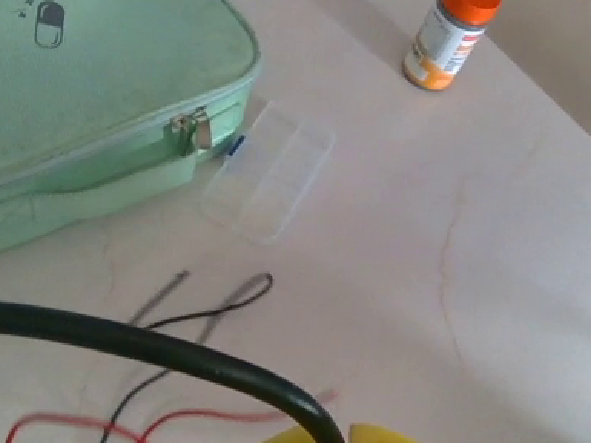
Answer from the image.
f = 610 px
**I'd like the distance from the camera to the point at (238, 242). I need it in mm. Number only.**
462

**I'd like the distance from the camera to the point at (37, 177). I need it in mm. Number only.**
363

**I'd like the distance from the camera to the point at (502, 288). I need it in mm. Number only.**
501

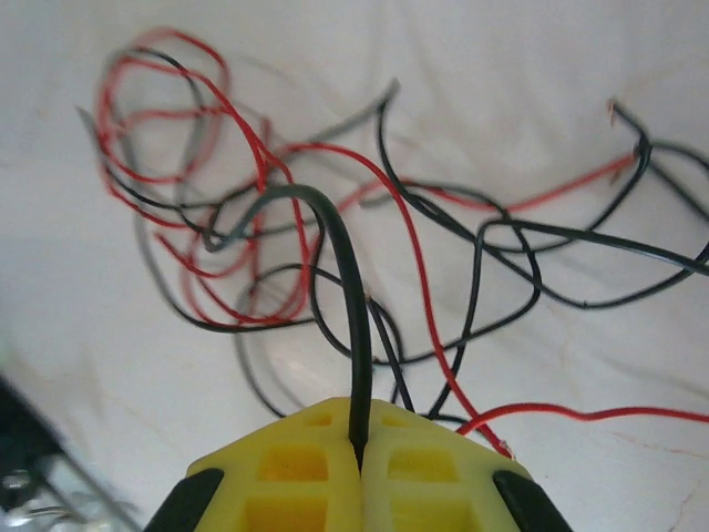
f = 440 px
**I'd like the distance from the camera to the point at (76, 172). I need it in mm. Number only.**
312

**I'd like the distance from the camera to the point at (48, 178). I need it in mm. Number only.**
323

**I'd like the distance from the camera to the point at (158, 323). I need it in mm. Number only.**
286

